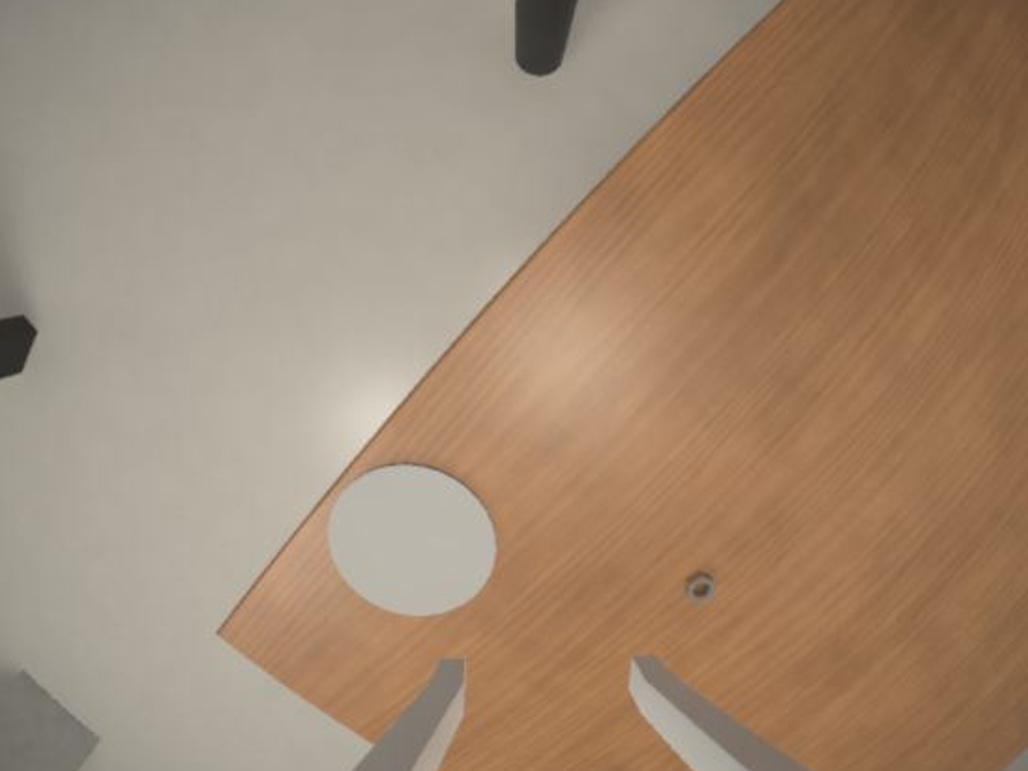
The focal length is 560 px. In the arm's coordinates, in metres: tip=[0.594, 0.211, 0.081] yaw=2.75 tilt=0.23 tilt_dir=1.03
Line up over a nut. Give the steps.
Nut: pixel (703, 590)
Spot straight below the gripper: (533, 501)
Gap right in the image ≈ 0.107 m
Gap up in the image ≈ -0.057 m
Image right, in the arm's axes = (cos(yaw), sin(yaw)) = (cos(2.75), sin(2.75)) = (-0.924, 0.382)
Image up, in the arm's axes = (-sin(yaw), cos(yaw)) = (-0.382, -0.924)
Move = gap right · image right + gap up · image up = 0.107 · (-0.924, 0.382) + (-0.057) · (-0.382, -0.924) = (-0.077, 0.094) m
New position = tip + move = (0.594, 0.211) + (-0.077, 0.094) = (0.517, 0.305) m
Length of the move = √((-0.077)² + 0.094²) = 0.122 m
Lined up already (within 0.02 m)? 0.122 ≥ 0.02, so no
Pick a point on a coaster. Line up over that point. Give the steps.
Coaster: pixel (412, 539)
Spot straight below the gripper: (533, 501)
Gap right in the image ≈ -0.066 m
Gap up in the image ≈ -0.024 m
Image right, in the arm's axes = (cos(yaw), sin(yaw)) = (cos(2.75), sin(2.75)) = (-0.924, 0.382)
Image up, in the arm's axes = (-sin(yaw), cos(yaw)) = (-0.382, -0.924)
Move = gap right · image right + gap up · image up = -0.066 · (-0.924, 0.382) + (-0.024) · (-0.382, -0.924) = (0.070, -0.003) m
New position = tip + move = (0.594, 0.211) + (0.070, -0.003) = (0.664, 0.208) m
Length of the move = √(0.070² + (-0.003)²) = 0.070 m
Lined up already (within 0.02 m)? 0.070 ≥ 0.02, so no
